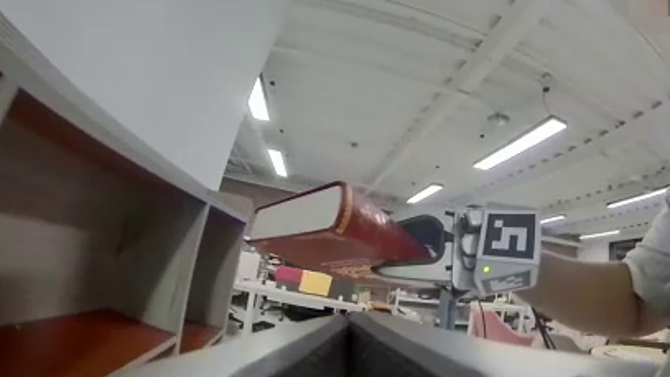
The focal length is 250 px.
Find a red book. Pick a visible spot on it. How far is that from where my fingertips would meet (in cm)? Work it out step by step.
Where the fingertips would meet: pixel (348, 309), depth ≈ 11.0 cm
Red book: pixel (326, 228), depth ≈ 22.3 cm
Forward = object depth - fingertip depth = 22.3 - 11.0 = 11.3 cm
Right of the fingertips ≈ -1.2 cm
Down from the fingertips ≈ -2.4 cm
Total distance = √(forward² + right² + down²) = √(11.3² + (-1.2)² + (-2.4)²) = 11.6 cm
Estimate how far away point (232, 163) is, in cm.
433.8
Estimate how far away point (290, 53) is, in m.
1.965
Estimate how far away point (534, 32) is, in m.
1.224
